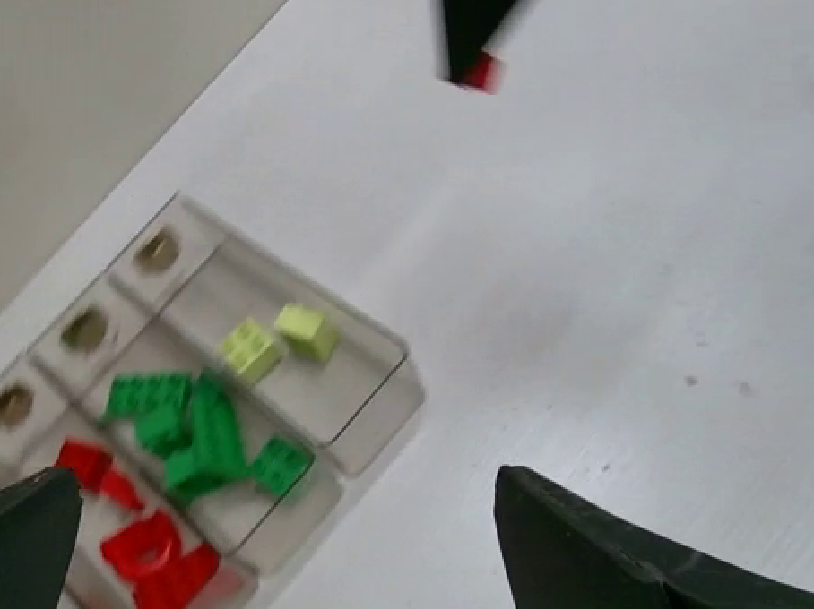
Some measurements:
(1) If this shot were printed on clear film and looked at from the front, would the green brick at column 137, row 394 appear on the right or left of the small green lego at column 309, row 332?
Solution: Left.
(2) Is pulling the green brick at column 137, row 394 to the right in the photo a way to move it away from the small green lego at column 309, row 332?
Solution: No.
